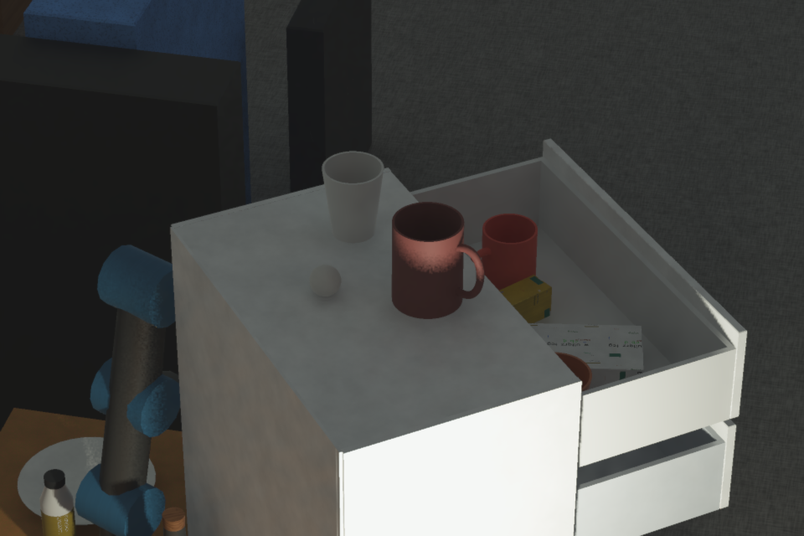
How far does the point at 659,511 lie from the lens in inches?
129.11

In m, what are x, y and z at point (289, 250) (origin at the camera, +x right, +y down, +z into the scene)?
(-0.144, -0.022, 3.293)

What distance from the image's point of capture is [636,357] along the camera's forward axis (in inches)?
129.36

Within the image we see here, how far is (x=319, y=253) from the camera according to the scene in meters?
3.29

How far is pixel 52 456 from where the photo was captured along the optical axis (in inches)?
152.33

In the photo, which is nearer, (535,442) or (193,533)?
(535,442)

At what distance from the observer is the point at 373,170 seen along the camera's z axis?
10.835 ft

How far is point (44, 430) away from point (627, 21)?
122.25 inches

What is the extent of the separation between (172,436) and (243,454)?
2.149 feet

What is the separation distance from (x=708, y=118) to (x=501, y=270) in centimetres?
298.8

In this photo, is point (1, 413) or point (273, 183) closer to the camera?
point (1, 413)

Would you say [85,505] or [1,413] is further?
[1,413]

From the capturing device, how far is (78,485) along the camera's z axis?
3.83 meters

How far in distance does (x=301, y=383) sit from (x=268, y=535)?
308mm

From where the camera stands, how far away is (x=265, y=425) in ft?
10.44

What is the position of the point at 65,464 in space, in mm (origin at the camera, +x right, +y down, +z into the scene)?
(-505, 295, 3868)

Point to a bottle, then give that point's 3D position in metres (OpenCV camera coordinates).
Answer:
(57, 506), at (-0.488, 0.337, 3.646)

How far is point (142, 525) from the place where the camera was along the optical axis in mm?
3575
